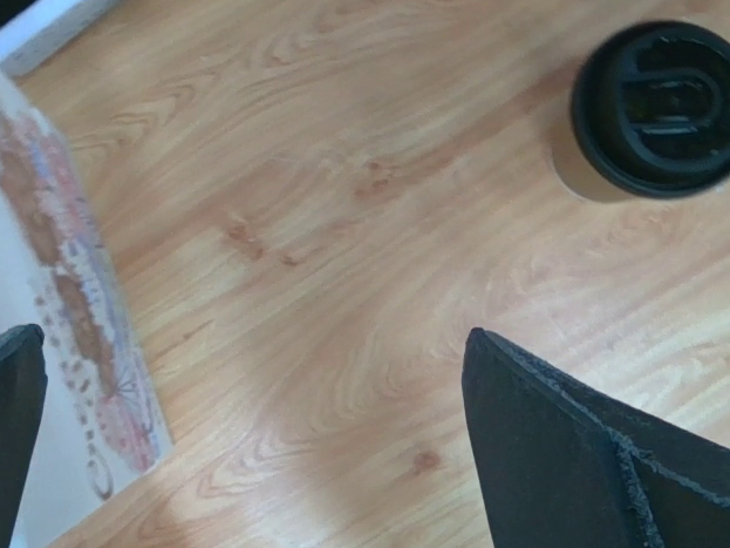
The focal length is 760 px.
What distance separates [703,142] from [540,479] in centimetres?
31.5

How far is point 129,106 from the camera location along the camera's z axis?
1.520ft

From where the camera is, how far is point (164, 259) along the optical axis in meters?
0.456

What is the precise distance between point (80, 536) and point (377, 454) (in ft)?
0.602

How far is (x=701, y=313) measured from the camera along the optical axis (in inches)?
18.83

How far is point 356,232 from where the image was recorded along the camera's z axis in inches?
18.39

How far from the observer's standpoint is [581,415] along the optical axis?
102 millimetres

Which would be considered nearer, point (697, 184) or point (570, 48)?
point (697, 184)

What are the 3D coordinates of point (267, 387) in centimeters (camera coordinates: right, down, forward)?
(-5.9, 6.8, 45.4)

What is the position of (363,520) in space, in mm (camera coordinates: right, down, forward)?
(-2, 143, 451)

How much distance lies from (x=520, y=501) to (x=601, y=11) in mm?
439

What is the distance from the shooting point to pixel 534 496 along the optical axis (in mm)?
114

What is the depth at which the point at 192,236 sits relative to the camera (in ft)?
1.504

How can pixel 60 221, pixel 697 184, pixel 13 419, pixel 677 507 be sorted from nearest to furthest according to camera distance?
1. pixel 677 507
2. pixel 13 419
3. pixel 60 221
4. pixel 697 184

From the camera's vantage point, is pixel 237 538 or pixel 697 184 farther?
pixel 237 538

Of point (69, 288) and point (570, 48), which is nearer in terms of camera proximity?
point (69, 288)

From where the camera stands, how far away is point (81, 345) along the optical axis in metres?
0.313

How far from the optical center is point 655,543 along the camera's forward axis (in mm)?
82

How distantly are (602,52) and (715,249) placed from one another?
0.160m

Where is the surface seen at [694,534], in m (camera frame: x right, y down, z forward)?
(0.030, 0.024, 0.075)

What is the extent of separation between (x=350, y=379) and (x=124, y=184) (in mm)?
183

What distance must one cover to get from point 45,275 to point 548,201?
0.305 metres

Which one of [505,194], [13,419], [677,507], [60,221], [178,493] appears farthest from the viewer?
[505,194]
